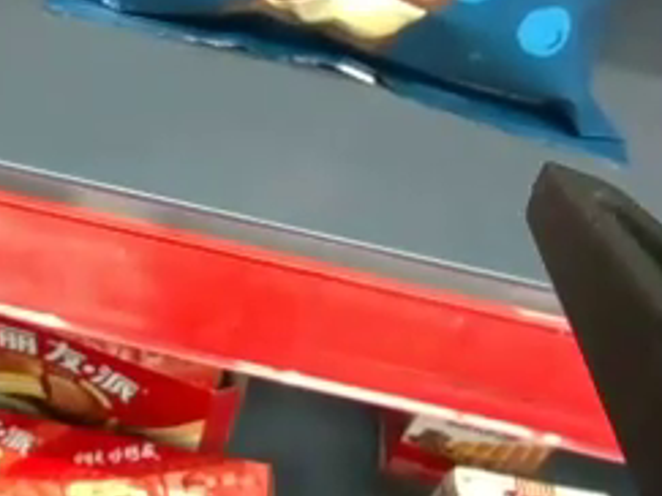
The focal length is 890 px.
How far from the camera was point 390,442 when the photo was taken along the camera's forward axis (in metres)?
0.623

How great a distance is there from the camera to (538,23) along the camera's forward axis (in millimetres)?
274

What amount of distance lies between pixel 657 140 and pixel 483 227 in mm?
88

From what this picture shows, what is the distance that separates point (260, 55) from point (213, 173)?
0.059 m

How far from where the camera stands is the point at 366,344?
0.887 feet

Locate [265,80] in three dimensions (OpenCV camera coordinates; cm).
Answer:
(-2.2, -5.5, 29.2)

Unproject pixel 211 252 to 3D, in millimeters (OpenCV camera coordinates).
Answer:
(-34, 1, 250)

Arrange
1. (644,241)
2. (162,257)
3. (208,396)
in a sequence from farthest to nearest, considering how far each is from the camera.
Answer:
(208,396) → (162,257) → (644,241)

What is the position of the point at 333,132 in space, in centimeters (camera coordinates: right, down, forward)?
(0.0, -3.6, 28.4)

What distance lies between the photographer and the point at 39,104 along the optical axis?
0.848 ft

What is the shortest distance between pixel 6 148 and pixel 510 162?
15.6 cm

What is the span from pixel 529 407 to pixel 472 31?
111 mm

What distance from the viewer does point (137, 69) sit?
0.918 feet

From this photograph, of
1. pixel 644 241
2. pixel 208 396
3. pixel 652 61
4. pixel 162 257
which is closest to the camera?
pixel 644 241

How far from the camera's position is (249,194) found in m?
0.256

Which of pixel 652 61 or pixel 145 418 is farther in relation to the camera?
pixel 145 418

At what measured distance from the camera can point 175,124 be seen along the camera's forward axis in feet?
0.879

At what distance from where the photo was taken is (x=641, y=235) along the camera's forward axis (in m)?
0.112

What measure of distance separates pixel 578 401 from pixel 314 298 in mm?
83

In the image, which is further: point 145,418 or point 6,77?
point 145,418

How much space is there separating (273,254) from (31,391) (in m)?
0.325

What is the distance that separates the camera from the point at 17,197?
24.2cm

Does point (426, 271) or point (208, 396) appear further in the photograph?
point (208, 396)
